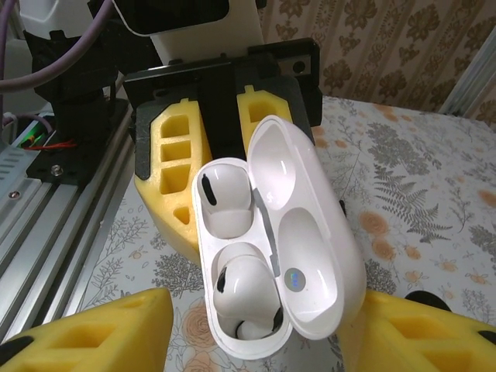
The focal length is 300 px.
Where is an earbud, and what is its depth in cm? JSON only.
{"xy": [225, 187], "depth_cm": 8.5}
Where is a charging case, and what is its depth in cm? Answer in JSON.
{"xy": [300, 232], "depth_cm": 7.4}
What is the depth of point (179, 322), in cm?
27.0
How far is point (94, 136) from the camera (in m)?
0.410
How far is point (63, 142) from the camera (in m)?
0.393
